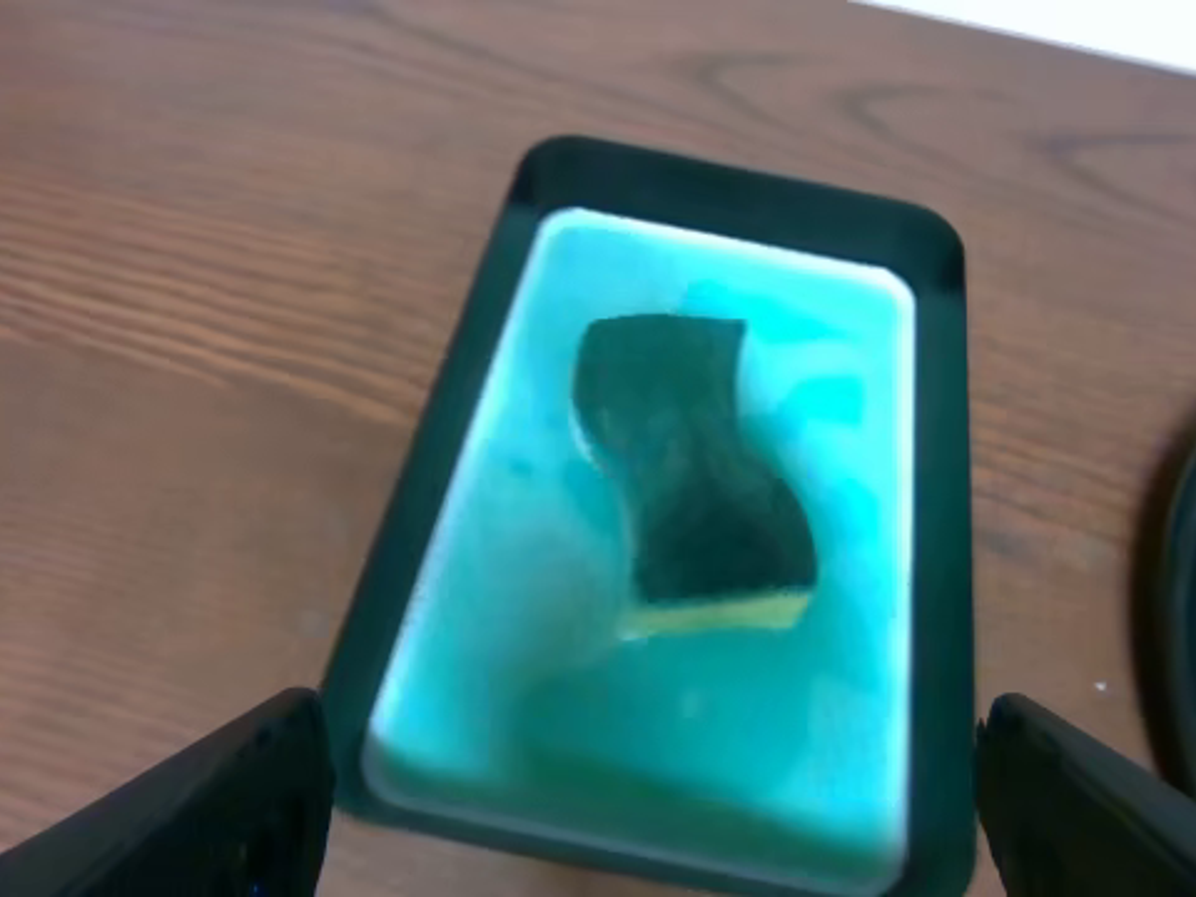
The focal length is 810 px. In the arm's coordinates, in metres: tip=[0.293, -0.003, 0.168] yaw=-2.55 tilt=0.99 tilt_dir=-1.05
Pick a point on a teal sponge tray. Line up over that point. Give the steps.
Teal sponge tray: at (651, 686)
Spot straight below the gripper: (584, 847)
Gap right in the picture ≈ 0.019 m
Gap up in the picture ≈ 0.048 m
Picture right, in the arm's axes = (cos(yaw), sin(yaw)) = (cos(-2.55), sin(-2.55)) = (-0.830, -0.558)
Picture up, in the arm's axes = (-sin(yaw), cos(yaw)) = (0.558, -0.830)
Move = gap right × picture right + gap up × picture up = 0.019 × (-0.830, -0.558) + 0.048 × (0.558, -0.830) = (0.011, -0.050) m
New position = tip + move = (0.293, -0.003) + (0.011, -0.050) = (0.304, -0.053) m
Distance to move = √(0.011² + (-0.050)²) = 0.051 m
Already lined up (within 0.02 m)? 0.051 ≥ 0.02, so no
